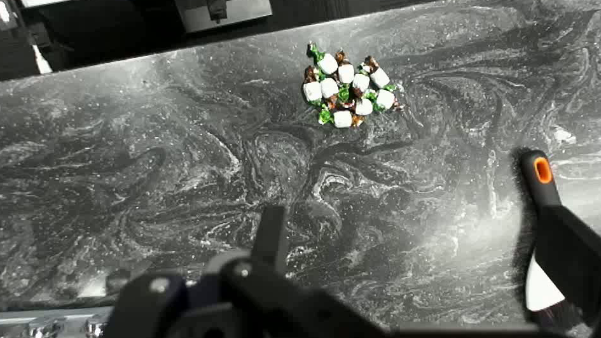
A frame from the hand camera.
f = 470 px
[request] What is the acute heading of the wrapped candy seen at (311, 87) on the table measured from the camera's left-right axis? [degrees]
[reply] around 87°
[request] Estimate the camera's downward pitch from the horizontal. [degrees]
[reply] around 75°
